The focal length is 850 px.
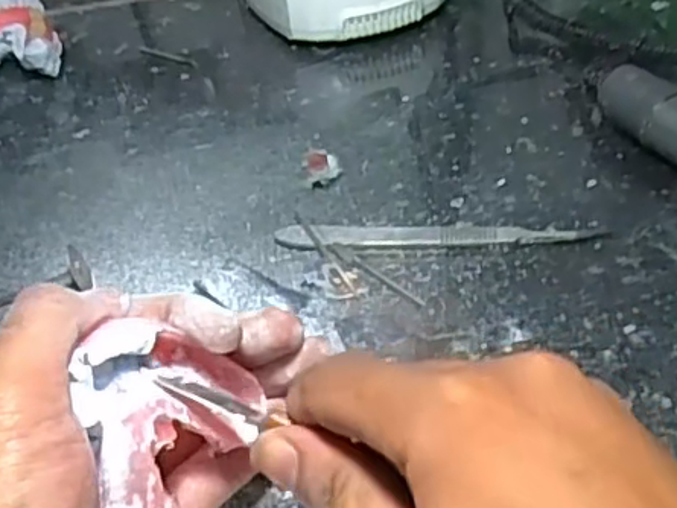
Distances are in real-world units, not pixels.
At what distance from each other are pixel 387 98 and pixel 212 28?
0.142 m

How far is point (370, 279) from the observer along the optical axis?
341 millimetres

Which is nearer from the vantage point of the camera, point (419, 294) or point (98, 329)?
point (98, 329)

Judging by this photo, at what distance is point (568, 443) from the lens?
0.568 feet

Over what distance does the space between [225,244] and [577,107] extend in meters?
0.188

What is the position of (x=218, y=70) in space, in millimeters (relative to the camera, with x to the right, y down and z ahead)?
(-68, -104, 486)

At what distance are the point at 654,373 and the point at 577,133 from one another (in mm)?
151

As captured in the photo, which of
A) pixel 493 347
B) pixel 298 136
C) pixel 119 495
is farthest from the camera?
pixel 298 136

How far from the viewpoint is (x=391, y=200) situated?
0.380 meters

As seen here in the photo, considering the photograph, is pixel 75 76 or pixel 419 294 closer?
pixel 419 294

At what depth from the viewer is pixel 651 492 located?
0.171 metres

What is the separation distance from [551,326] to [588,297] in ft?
0.070

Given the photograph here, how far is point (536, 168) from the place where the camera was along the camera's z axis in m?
0.390

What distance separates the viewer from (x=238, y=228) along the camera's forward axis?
1.224ft

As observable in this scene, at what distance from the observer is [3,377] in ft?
0.659

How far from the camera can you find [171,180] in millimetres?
407

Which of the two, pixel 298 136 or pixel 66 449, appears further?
pixel 298 136

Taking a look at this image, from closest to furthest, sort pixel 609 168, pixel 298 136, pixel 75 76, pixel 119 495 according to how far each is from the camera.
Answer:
pixel 119 495 < pixel 609 168 < pixel 298 136 < pixel 75 76

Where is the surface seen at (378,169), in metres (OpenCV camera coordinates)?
(0.018, -0.039, 0.399)

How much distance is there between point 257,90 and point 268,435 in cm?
28.1

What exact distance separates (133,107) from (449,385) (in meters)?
0.329

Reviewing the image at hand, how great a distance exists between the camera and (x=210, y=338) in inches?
9.54

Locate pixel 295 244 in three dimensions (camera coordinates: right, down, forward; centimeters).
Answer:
(-1.8, -0.4, 36.1)
